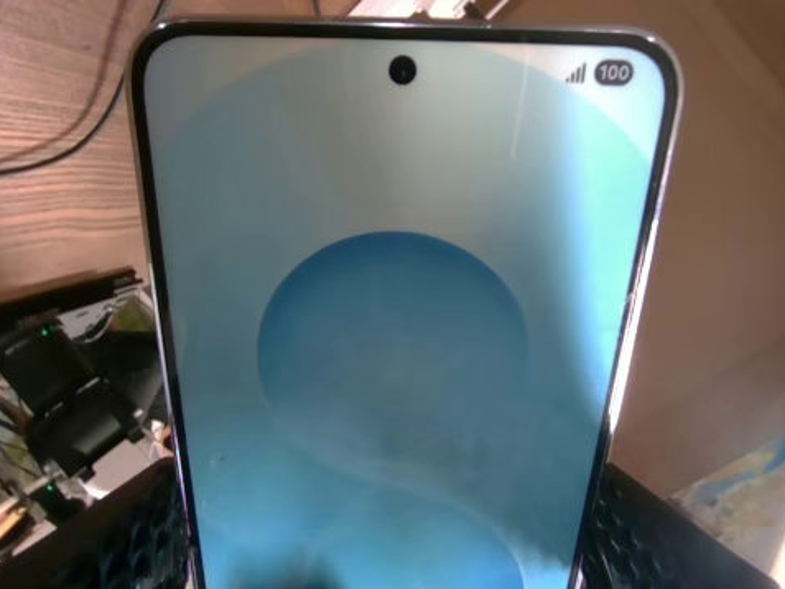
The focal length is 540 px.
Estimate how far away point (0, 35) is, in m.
0.243
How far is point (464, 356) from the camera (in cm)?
8.3
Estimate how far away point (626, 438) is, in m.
0.914
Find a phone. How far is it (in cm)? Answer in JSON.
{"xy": [404, 171], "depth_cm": 7.4}
